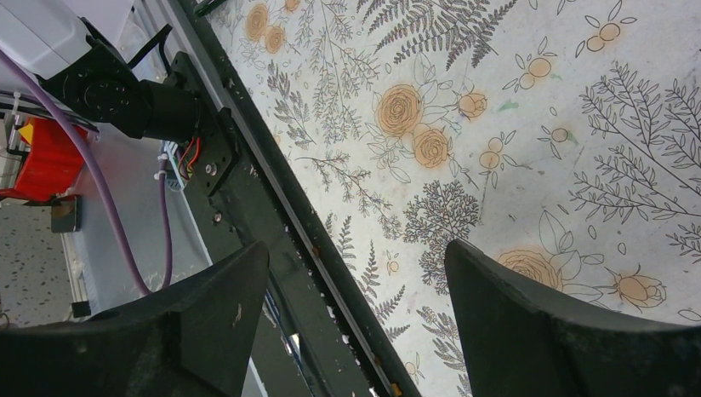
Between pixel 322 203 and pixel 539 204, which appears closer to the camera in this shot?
pixel 539 204

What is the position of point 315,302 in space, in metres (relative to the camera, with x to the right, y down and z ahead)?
(-0.031, 0.090, 0.321)

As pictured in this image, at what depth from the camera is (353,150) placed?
0.994 ft

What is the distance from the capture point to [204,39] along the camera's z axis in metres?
0.460

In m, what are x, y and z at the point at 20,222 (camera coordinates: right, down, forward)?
(-1.822, 0.135, 2.050)

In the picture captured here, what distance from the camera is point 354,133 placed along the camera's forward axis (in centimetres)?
30.4

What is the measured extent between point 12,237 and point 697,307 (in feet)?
8.778

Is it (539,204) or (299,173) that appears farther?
(299,173)

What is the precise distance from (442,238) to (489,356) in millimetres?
155

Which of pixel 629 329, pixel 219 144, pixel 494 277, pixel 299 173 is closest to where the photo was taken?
pixel 629 329

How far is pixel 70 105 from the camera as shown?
13.26 inches

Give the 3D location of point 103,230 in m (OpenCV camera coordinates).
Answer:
(-0.432, 0.056, 0.646)

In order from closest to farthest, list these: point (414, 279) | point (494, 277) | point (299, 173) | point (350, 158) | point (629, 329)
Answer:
point (629, 329), point (494, 277), point (414, 279), point (350, 158), point (299, 173)

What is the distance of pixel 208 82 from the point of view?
44.9 centimetres

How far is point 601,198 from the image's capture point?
19.4 centimetres

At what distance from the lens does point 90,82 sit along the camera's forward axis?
1.103ft

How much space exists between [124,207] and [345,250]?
0.457 metres

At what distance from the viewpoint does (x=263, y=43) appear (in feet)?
1.260

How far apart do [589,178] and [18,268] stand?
251.6cm

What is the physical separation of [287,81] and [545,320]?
333 millimetres

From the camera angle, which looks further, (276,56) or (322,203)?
(276,56)

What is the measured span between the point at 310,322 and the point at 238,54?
29.7 cm

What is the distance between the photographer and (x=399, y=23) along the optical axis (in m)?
0.280
